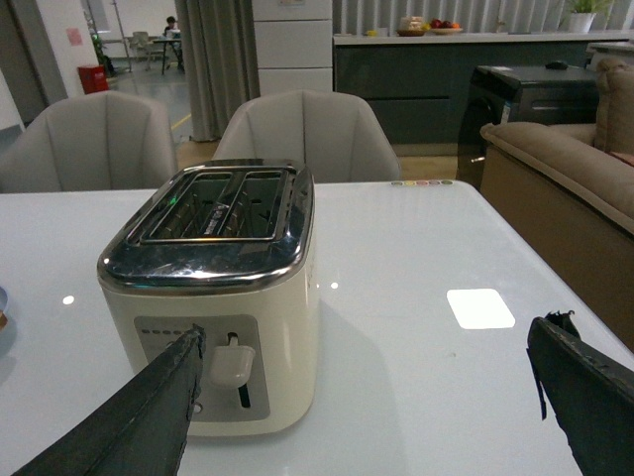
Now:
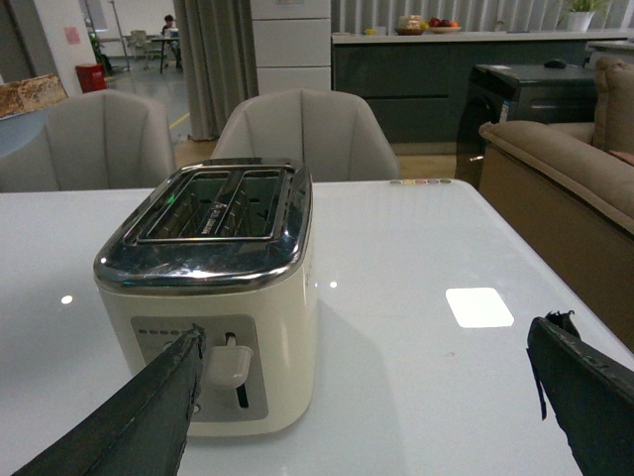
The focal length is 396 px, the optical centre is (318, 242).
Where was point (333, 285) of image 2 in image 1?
[334, 285]
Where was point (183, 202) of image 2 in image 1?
[186, 203]
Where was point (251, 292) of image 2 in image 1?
[253, 292]
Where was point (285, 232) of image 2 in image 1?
[287, 233]
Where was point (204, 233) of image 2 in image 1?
[207, 234]
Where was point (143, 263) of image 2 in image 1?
[146, 263]
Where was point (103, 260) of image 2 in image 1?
[106, 260]
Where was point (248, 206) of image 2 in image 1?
[250, 207]
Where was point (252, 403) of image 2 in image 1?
[253, 402]
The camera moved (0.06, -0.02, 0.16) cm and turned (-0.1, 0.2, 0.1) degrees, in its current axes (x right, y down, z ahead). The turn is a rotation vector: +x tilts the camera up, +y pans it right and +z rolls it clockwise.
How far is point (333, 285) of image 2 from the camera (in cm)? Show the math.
Same point in image 1: (334, 285)
Lens distortion: small
Corrected for the turn = (334, 285) rotated by (0.1, -0.2, -0.1) degrees = (333, 284)
Parallax in y = 284 − 285 = -1 px, too small to triangulate
Depth by eye ≈ 55.3 cm
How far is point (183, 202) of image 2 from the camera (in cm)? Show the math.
Same point in image 1: (186, 203)
Lens distortion: small
Corrected for the turn = (186, 203) rotated by (0.1, -0.2, -0.1) degrees = (184, 202)
Parallax in x = 184 − 183 = 1 px, too small to triangulate
Depth by eye ≈ 37.0 cm
